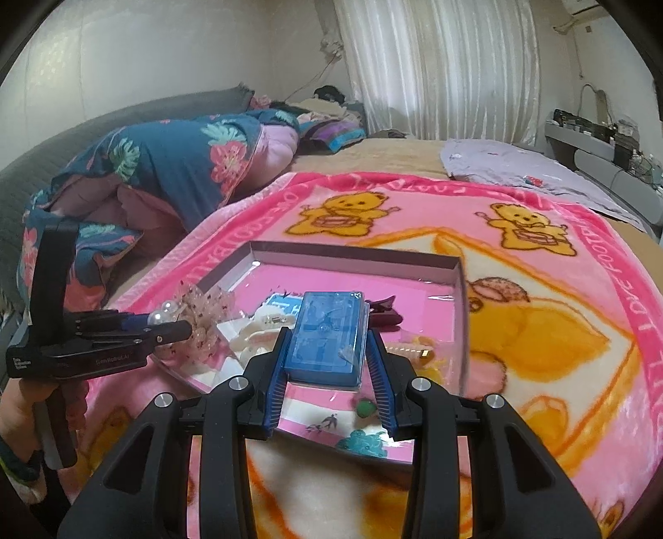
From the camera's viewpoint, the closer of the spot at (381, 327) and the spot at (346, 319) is the spot at (346, 319).
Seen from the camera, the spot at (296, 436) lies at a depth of 136 millimetres.
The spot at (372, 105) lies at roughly 2194 millimetres from the camera.
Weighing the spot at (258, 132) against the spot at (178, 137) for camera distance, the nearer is the spot at (178, 137).
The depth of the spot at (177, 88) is 1217 millimetres.
